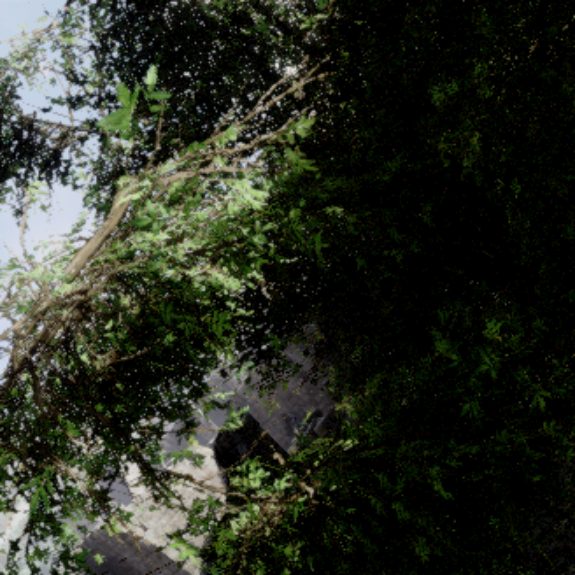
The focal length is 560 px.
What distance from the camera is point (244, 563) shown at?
9.49ft

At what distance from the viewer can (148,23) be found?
4.60 m

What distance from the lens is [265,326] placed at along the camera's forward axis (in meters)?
6.28

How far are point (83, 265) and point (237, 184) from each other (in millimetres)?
840

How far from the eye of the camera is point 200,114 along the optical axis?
5486 millimetres

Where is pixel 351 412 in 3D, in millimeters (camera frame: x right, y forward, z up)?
(567, 4843, -1116)

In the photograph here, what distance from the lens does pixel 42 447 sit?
76.3 inches

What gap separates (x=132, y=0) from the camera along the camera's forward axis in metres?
4.92

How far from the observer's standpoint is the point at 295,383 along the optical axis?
2890cm

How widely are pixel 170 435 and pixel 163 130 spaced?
3991 cm

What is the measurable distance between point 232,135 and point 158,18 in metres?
3.53

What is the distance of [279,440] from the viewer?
3119 centimetres

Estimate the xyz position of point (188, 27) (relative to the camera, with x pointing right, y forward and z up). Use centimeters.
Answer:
(-82, 502, 219)

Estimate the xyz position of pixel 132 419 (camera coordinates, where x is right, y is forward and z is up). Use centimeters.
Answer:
(-60, 223, -53)

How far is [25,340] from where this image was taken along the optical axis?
228 cm

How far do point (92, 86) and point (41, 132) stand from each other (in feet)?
2.33
